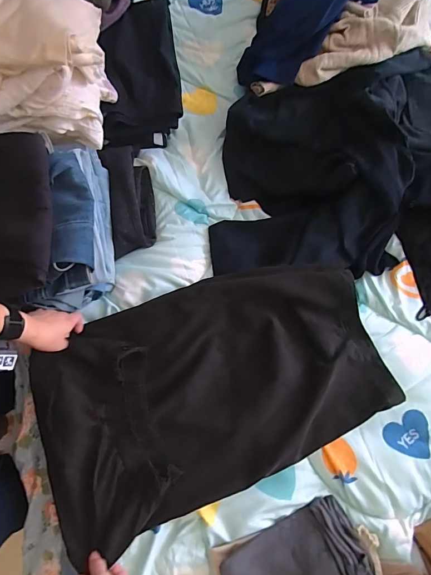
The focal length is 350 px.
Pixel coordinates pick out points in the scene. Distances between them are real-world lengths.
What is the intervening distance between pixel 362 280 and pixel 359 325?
0.11 meters

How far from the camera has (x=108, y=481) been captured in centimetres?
58.9

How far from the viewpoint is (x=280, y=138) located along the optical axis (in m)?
0.74

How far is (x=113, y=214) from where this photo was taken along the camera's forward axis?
73.4 cm

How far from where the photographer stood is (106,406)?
2.067 feet

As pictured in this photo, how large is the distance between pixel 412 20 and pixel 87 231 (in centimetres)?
76.8

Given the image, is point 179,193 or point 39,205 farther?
point 179,193

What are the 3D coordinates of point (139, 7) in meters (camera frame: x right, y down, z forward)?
(-0.167, -0.612, 0.747)

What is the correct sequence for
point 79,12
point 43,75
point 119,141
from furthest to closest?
point 119,141, point 79,12, point 43,75

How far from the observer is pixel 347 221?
715 millimetres

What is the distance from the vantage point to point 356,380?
65.9cm

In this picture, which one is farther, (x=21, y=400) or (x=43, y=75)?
(x=21, y=400)

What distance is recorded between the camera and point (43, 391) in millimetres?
612

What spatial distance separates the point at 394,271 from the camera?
74.1 centimetres

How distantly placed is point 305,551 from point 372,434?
0.23 metres

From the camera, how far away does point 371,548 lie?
610mm

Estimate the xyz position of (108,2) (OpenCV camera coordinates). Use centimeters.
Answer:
(-22.0, -58.5, 70.1)

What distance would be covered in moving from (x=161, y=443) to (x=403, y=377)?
1.582 ft

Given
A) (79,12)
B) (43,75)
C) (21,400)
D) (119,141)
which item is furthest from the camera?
(119,141)

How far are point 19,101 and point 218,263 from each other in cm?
44.8

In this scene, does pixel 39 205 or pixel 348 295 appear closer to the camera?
pixel 39 205

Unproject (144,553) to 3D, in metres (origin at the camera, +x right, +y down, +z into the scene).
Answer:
(-0.123, 0.459, 0.602)

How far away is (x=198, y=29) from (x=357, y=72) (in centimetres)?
39.9
